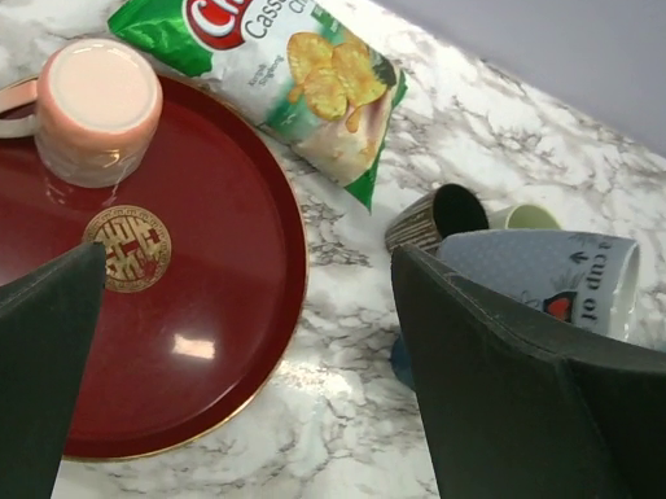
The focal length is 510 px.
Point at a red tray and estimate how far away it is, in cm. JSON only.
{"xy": [201, 310], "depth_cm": 41.4}
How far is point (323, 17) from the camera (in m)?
0.458
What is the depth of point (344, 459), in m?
0.428
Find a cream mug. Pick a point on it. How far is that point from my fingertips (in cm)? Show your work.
Where the fingertips would meet: at (247, 258), depth ~ 14.9 cm
Cream mug: at (91, 123), depth ~ 33.2 cm
Forward = object depth - fingertip depth = 33.2 - 14.9 = 18.3 cm
Right of the fingertips ~ -11.0 cm
Down from the fingertips ~ -6.5 cm
Distance = sqrt(forward**2 + right**2 + down**2) = sqrt(18.3**2 + (-11.0)**2 + (-6.5)**2) = 22.3 cm
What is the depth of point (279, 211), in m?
0.467
